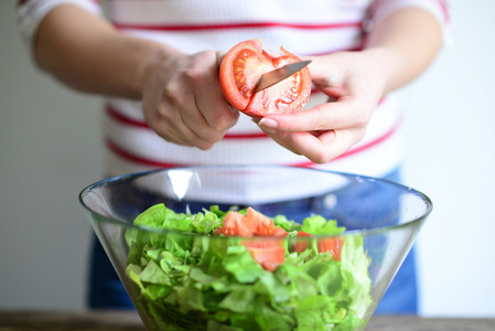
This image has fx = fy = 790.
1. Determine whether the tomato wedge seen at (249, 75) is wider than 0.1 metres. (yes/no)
no
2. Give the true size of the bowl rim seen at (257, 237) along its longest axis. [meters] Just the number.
0.240
